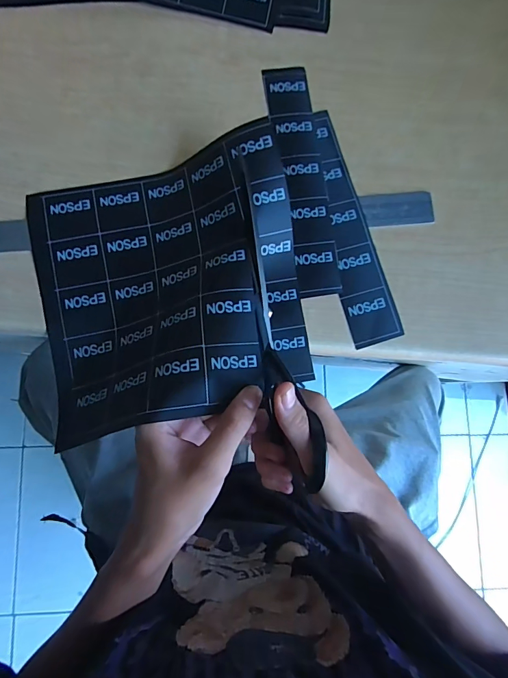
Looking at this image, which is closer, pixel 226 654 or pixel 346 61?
pixel 226 654

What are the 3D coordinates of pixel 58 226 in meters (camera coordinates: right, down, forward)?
(-0.160, -0.092, 0.311)

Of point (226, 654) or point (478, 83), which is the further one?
point (478, 83)

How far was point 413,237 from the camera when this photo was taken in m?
0.33

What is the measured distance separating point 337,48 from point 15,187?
0.31 m

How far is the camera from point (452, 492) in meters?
1.06

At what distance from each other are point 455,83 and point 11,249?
42.1 cm

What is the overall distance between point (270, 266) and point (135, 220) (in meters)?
0.12

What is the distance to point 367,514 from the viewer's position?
26.0 centimetres

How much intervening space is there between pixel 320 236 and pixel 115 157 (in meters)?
0.19

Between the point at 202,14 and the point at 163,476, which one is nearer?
the point at 163,476

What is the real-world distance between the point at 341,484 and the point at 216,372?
109mm

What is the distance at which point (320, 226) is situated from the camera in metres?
0.32

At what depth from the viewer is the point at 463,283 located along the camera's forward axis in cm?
32.3

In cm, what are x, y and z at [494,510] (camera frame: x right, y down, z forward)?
(64.4, 45.9, 101.8)

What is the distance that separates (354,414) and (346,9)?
49.2 centimetres

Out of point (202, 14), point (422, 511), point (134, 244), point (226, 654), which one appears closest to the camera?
point (226, 654)

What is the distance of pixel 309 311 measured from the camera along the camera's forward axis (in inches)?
12.38

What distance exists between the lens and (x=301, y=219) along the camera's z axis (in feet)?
1.06

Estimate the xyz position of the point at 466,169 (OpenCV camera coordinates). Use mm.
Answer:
(189, -151, 339)

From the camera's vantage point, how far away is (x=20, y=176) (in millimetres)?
313

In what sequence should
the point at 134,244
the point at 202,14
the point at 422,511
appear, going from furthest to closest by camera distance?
the point at 422,511, the point at 202,14, the point at 134,244

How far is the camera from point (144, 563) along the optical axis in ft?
0.78
